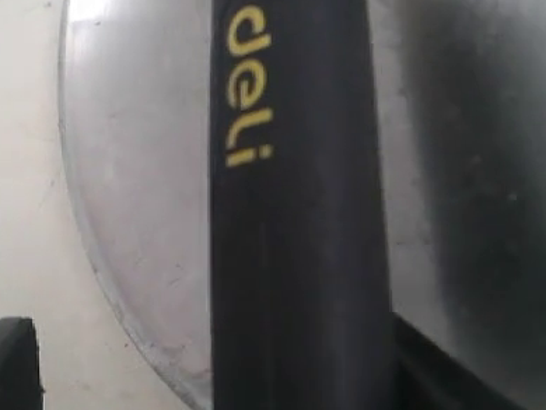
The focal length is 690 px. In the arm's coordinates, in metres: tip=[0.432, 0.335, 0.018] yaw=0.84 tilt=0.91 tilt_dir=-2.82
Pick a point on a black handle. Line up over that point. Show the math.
Black handle: at (297, 213)
Where the gripper would land: (341, 338)
Error right in the picture ≈ 0.028 m (measured in the arm's xy plane; from this camera angle, the point appears left of the landing spot)
Error up in the picture ≈ 0.027 m
Picture right, in the arm's axes = (cos(yaw), sin(yaw)) = (cos(0.84), sin(0.84)) = (0.667, 0.745)
Picture up, in the arm's axes = (-sin(yaw), cos(yaw)) = (-0.745, 0.667)
Move = error right × picture right + error up × picture up = 0.028 × (0.667, 0.745) + 0.027 × (-0.745, 0.667) = (-0.001, 0.039) m
Target = tip + move = (0.432, 0.335) + (-0.001, 0.039) = (0.431, 0.374) m
Length of the move = √((-0.001)² + 0.039²) = 0.039 m
Lined up before the move (within 0.02 m)? 0.039 ≥ 0.02, so no
